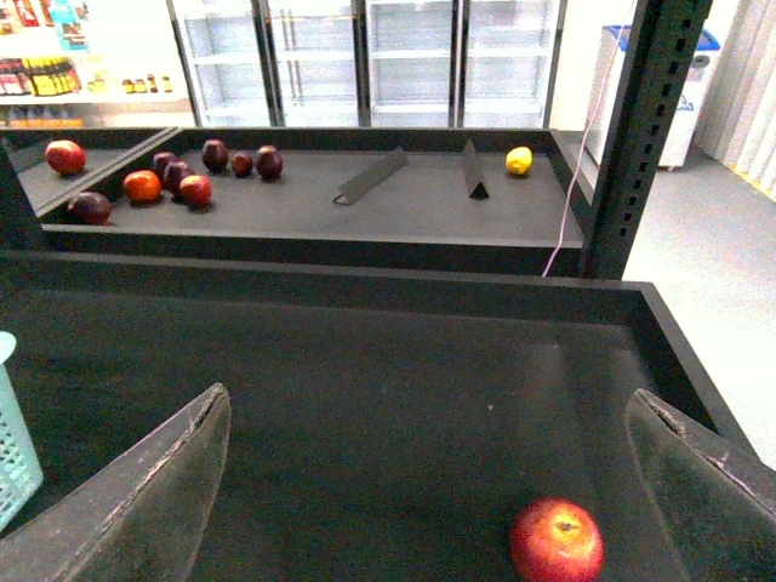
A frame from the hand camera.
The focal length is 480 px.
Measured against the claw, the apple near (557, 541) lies right.
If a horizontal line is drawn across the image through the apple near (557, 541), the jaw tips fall above it.
